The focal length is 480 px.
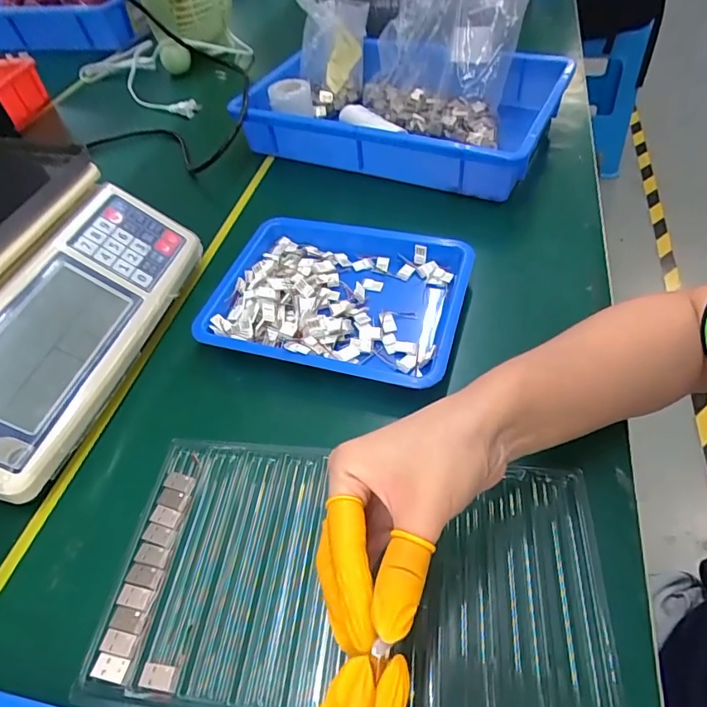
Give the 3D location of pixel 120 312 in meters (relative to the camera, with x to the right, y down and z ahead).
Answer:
(-0.197, -0.035, 0.408)

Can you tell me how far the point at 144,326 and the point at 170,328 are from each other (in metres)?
0.035

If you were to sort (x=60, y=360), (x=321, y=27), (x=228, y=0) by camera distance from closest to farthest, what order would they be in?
(x=60, y=360) → (x=321, y=27) → (x=228, y=0)

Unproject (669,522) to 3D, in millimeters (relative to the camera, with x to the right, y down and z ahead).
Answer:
(664, 356, 1015)

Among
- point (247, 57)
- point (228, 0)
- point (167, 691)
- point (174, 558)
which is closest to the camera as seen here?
point (167, 691)

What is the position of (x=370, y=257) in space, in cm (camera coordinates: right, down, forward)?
(1.7, -9.4, 47.7)

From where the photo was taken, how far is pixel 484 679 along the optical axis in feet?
0.925

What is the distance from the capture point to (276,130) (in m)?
0.577

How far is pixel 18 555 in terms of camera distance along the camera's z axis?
12.80 inches

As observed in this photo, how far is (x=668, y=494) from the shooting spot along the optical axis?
1.056 meters

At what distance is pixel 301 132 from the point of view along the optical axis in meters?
0.563

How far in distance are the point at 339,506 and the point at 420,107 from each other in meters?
0.566

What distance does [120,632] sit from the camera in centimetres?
28.3

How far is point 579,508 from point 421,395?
4.99 inches

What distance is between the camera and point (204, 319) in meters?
0.419

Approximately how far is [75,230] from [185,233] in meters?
0.095

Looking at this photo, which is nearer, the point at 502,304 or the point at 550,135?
the point at 502,304

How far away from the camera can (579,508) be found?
314 mm

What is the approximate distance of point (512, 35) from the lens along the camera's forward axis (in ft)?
1.809

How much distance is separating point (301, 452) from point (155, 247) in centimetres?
24.3

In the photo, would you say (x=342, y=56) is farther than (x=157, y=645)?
Yes

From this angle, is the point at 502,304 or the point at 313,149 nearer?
the point at 502,304

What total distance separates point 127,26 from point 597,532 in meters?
1.099
